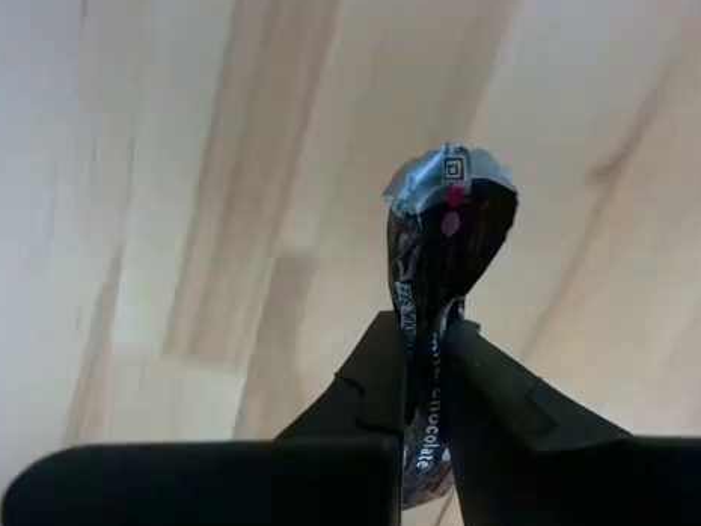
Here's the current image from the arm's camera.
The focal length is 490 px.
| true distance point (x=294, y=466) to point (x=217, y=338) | 0.128 m |
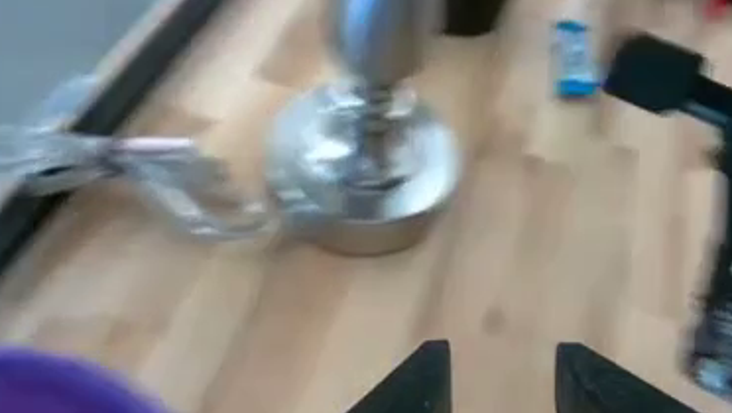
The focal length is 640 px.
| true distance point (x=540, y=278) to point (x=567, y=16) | 0.307 m |
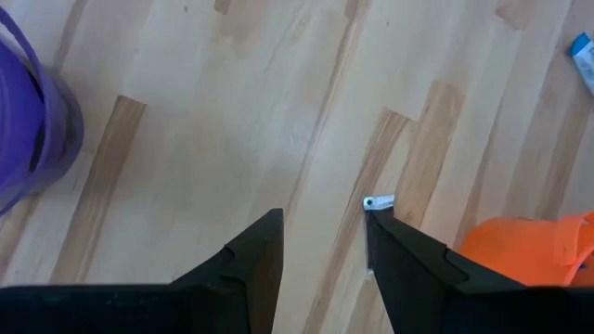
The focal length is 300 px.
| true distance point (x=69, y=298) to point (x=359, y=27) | 0.303 m |
